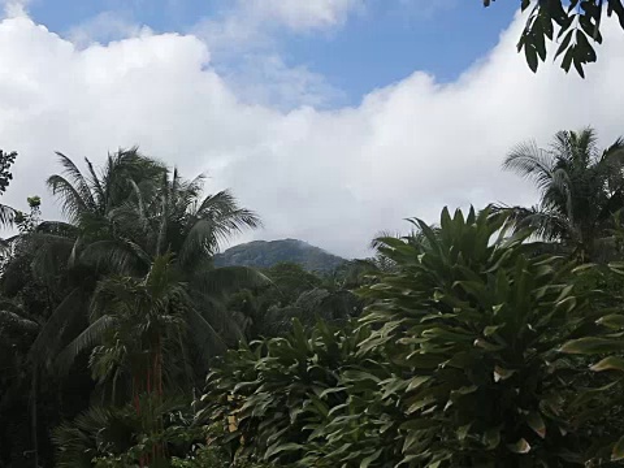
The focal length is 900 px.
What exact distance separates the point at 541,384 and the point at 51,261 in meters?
19.1

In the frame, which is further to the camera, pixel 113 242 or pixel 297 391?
pixel 113 242

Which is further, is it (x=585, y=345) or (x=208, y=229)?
(x=208, y=229)

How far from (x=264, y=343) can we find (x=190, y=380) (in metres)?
10.2

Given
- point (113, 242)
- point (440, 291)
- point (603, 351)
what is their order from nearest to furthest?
1. point (603, 351)
2. point (440, 291)
3. point (113, 242)

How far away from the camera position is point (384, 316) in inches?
221

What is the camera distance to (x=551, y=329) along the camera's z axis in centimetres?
483

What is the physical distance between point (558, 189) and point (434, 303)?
57.2 feet

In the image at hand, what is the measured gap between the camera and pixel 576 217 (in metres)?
21.8

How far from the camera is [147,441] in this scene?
26.4ft

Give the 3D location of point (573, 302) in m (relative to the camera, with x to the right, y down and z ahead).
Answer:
(1.34, 0.35, 4.65)

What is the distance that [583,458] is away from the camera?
4.57 meters

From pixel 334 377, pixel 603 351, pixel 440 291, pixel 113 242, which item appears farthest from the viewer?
pixel 113 242

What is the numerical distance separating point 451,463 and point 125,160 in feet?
69.2

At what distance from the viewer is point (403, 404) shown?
5353 millimetres

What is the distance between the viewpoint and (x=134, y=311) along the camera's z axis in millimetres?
9403

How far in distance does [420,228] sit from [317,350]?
181 cm

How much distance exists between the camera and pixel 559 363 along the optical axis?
4998 mm

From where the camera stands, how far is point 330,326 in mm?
7504

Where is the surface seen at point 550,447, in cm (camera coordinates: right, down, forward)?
(125, 112, 478)

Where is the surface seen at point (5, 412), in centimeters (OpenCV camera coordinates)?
(-1021, 597, 2969)

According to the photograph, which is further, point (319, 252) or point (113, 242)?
point (319, 252)

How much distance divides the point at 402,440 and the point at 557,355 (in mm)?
1165
